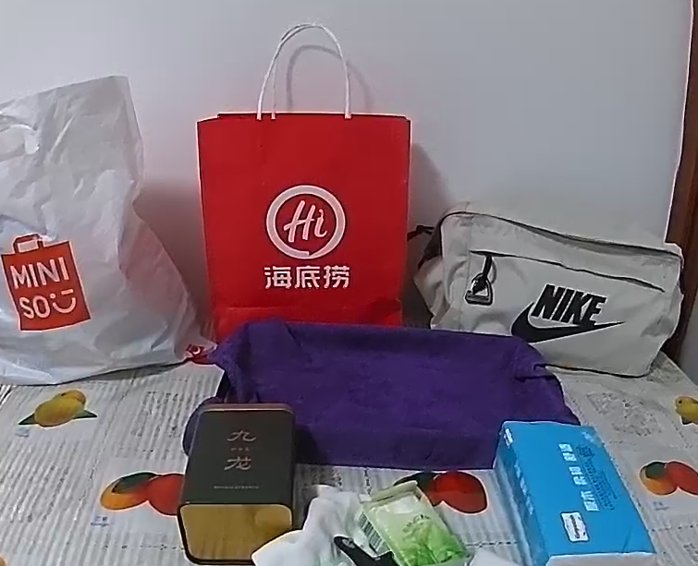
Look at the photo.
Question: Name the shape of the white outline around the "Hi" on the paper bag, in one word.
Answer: Circle

Question: Which is farther out, the spot at column 0, row 531 or the spot at column 634, row 131? Tell me briefly.
Answer: The spot at column 634, row 131 sits farther back.

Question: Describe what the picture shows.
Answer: Several bags stand against a pale wall on a fruit-patterned covering, with a purple cloth, a dark tin, a blue box and a green packet in front of them.

Question: Which sits further from the lens, the spot at column 424, row 83 or the red bag located at column 304, row 222? Tell me briefly.
Answer: The spot at column 424, row 83, it's more distant.

Question: Are the camera and the spot at column 325, row 513 less than 18 cm apart?
Answer: No

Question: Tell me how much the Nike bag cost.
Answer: The photo doesn't show what the Nike bag cost, so I can't tell.

